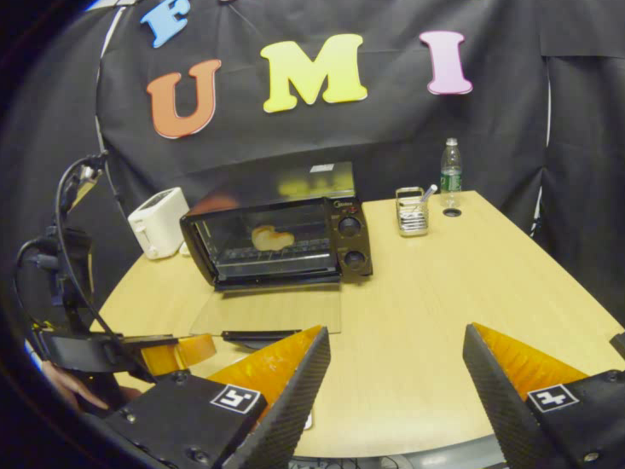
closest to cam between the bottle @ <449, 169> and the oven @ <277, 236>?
The oven
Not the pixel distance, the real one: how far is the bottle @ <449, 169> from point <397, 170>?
24.1 centimetres
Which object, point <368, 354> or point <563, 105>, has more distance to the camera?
Point <563, 105>
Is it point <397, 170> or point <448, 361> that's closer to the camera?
Point <448, 361>
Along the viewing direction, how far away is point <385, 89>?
77.1 centimetres
